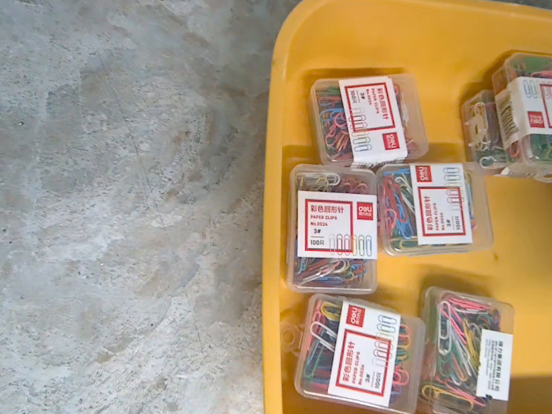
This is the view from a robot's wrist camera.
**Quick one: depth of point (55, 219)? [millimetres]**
Approx. 255 mm.

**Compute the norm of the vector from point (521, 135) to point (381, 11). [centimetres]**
Approx. 11.4 cm.

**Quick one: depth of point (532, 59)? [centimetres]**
Approx. 28.8 cm.

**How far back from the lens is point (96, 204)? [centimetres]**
Approx. 26.0 cm.

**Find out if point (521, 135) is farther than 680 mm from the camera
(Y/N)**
N.

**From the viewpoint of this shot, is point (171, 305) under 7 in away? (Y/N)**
N.

